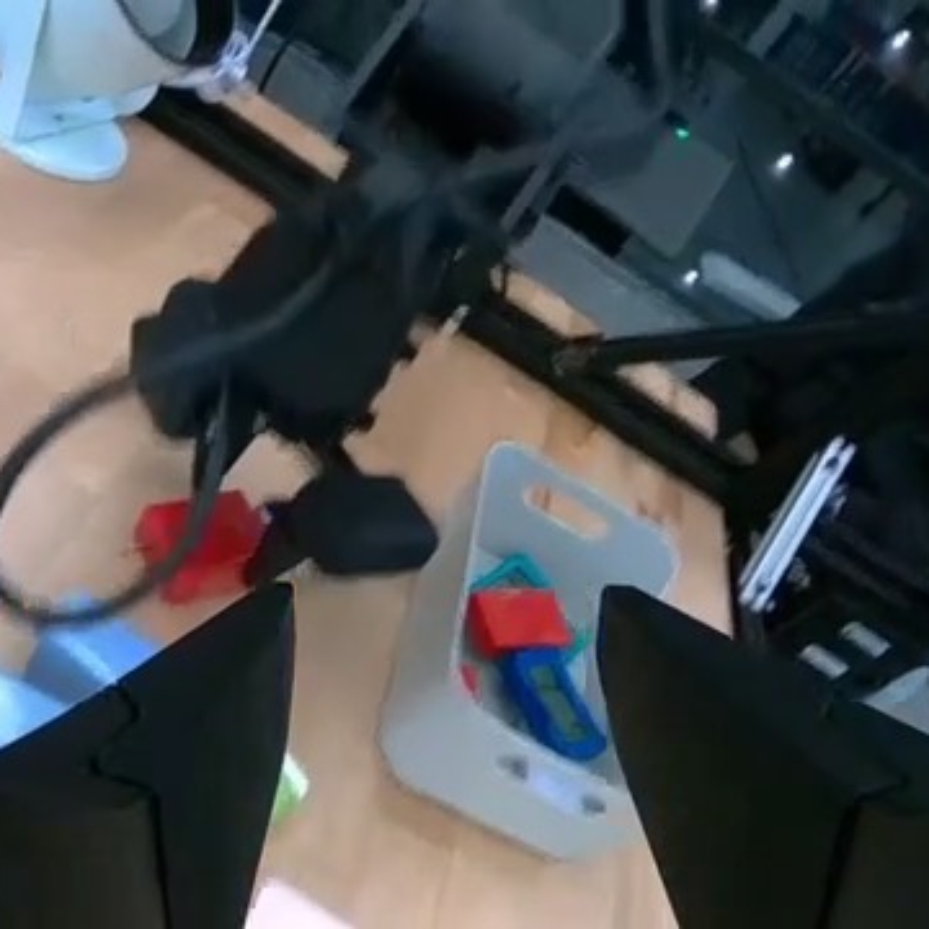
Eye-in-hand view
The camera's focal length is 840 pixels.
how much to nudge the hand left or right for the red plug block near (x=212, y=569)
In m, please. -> left 0.087
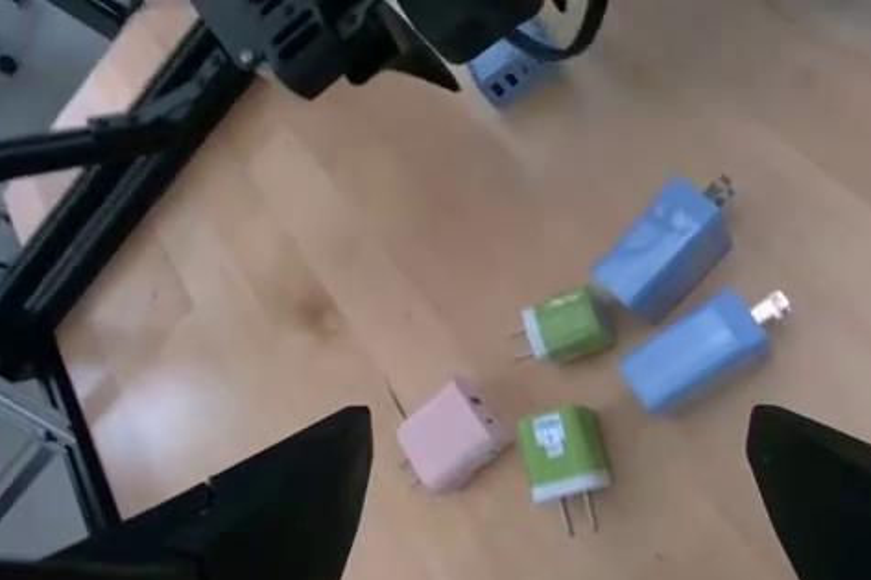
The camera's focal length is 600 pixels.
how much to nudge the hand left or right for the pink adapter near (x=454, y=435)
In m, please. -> left 0.039
